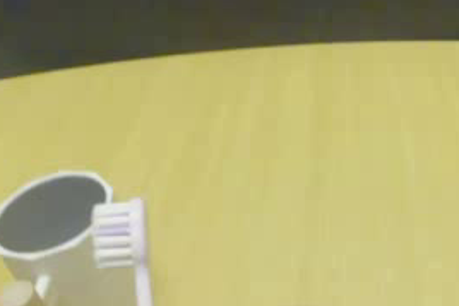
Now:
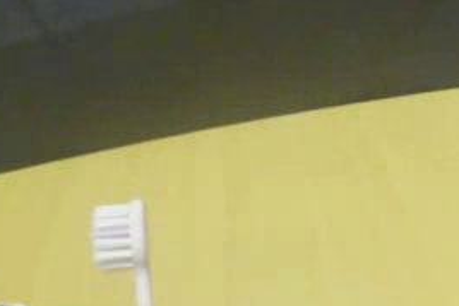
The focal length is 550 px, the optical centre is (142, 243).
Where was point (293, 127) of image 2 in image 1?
[391, 56]
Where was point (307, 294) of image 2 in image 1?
[390, 215]
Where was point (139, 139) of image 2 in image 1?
[232, 51]
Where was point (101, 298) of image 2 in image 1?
[176, 195]
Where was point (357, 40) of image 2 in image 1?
out of view
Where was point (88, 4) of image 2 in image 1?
out of view
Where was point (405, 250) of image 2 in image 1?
out of view
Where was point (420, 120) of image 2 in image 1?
out of view
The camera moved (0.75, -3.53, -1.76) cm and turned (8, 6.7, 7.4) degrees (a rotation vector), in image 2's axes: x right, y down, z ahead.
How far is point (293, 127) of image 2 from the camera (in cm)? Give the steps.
In image 1: (391, 56)
Lens distortion: too large to triangulate
Depth ≈ 63.6 cm
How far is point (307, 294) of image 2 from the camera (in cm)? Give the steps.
In image 1: (390, 215)
Lens distortion: too large to triangulate
Depth ≈ 40.8 cm
